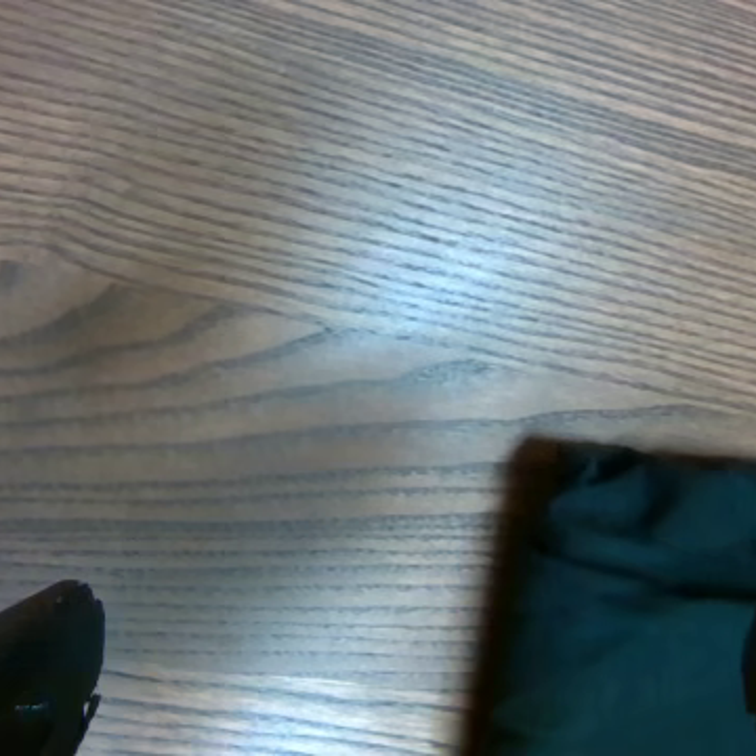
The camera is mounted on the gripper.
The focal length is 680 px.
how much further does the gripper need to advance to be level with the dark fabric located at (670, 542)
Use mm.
109
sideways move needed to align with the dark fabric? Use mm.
81 right
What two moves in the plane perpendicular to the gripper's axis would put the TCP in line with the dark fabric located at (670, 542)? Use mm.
81 right, then 76 down
